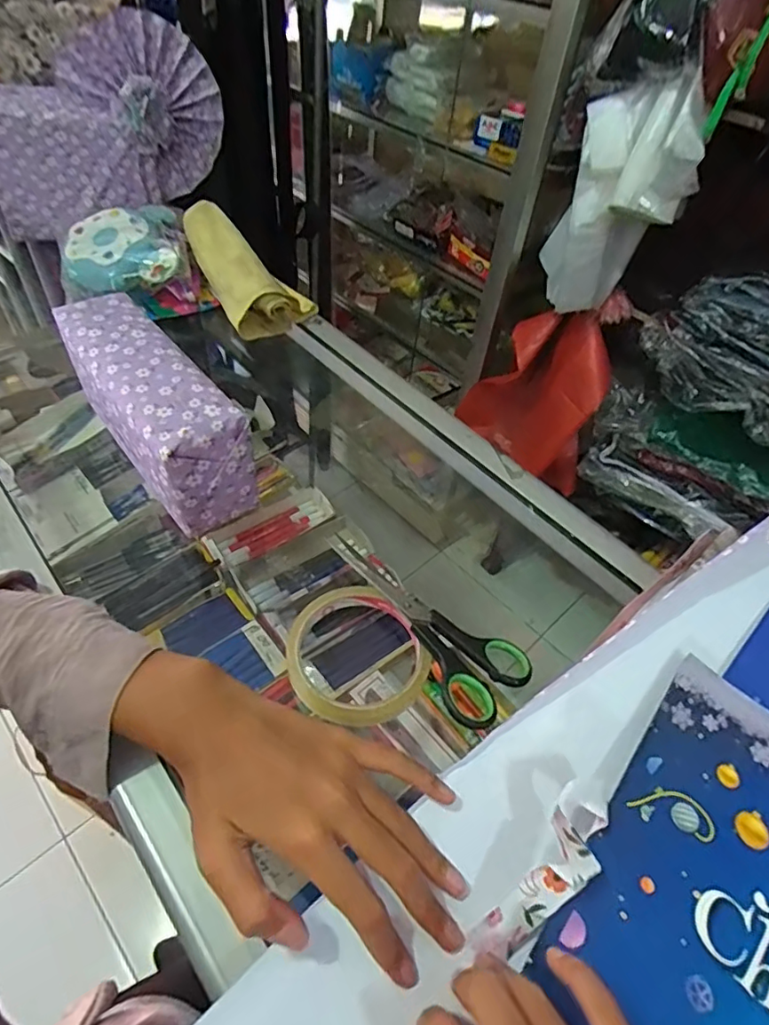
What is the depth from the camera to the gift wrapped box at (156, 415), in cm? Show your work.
Edges: (91, 297), (237, 518)
True size across the line of sight ≈ 20.1 cm
Size in pixels = √((237 - 91)² + (518 - 297)²) = 265 px
Focal length ≈ 550 px
Distance = focal length × true size / size in pixels = 550 × 20.1 / 265 = 41.7 cm
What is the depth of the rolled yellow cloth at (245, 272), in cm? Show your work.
Edges: (187, 209), (301, 323)
True size across the line of sight ≈ 17.3 cm
Size in pixels = √((301 - 187)² + (323 - 209)²) = 161 px
Distance = focal length × true size / size in pixels = 550 × 17.3 / 161 = 59.1 cm
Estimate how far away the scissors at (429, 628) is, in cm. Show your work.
Edges: (334, 546), (533, 673)
True size across the line of sight ≈ 15.6 cm
Size in pixels = √((533 - 334)² + (673 - 546)²) = 236 px
Distance = focal length × true size / size in pixels = 550 × 15.6 / 236 = 36.4 cm
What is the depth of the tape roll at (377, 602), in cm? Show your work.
Edges: (285, 658), (431, 659)
True size across the line of sight ≈ 9.2 cm
Size in pixels = √((431 - 285)² + (659 - 658)²) = 146 px
Distance = focal length × true size / size in pixels = 550 × 9.2 / 146 = 34.7 cm
